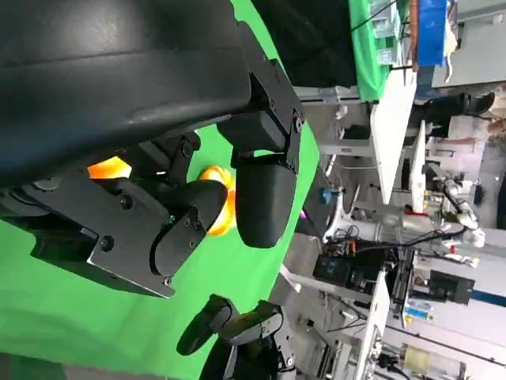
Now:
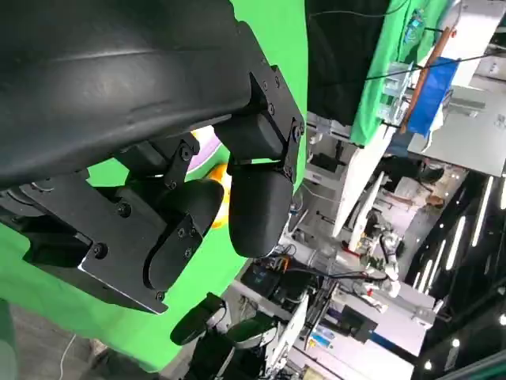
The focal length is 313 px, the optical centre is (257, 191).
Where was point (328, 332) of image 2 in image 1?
[422, 304]
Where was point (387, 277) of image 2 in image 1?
[465, 228]
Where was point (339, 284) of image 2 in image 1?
[418, 251]
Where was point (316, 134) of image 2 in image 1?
[340, 108]
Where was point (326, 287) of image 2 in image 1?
[405, 258]
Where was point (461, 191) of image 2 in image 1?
out of view
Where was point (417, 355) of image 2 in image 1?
out of view
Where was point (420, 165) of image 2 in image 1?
[463, 98]
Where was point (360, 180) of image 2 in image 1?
[392, 136]
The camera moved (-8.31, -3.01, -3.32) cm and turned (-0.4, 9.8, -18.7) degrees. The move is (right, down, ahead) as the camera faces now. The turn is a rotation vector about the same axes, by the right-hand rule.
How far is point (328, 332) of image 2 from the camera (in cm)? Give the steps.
In image 1: (422, 304)
Lens distortion: small
Corrected for the turn = (422, 304) rotated by (0.4, -9.8, 18.7) degrees = (319, 331)
Parallax in x = 319 - 328 = -9 px, too small to triangulate
Depth by eye ≈ 308.1 cm
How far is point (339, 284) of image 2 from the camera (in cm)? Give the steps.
In image 1: (418, 251)
Lens distortion: small
Corrected for the turn = (418, 251) rotated by (0.4, -9.8, 18.7) degrees = (331, 282)
Parallax in x = 331 - 339 = -8 px, too small to triangulate
Depth by eye ≈ 304.9 cm
